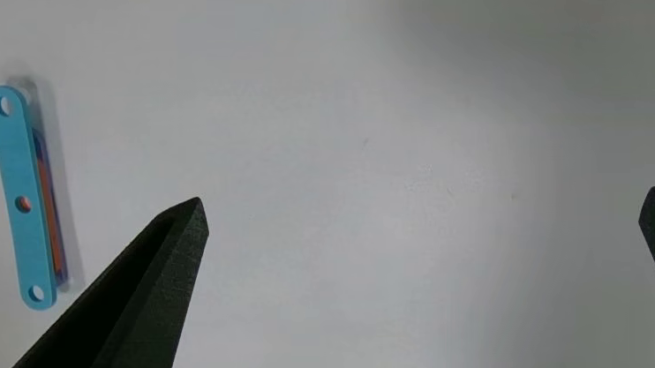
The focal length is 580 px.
From the camera, how far is the blue bar at column 24, row 196? Answer: 30.9 cm
From the camera's viewpoint, is point column 84, row 93 closer in than point column 543, row 195? Return a boolean. Answer: false
For this image, is point column 430, row 164 less than 50 cm away from the camera? Return a boolean. Answer: true
Identify the one closer to the camera: point column 575, row 11 or point column 481, row 361. Answer: point column 575, row 11
Give the 3D distance separating the blue bar at column 24, row 196 and point column 481, row 361. Answer: 24.6 cm
What's the camera depth reading for point column 614, row 217? Answer: 24.1 cm
In this picture, how far from the camera is point column 518, row 302? Answer: 26.0 cm
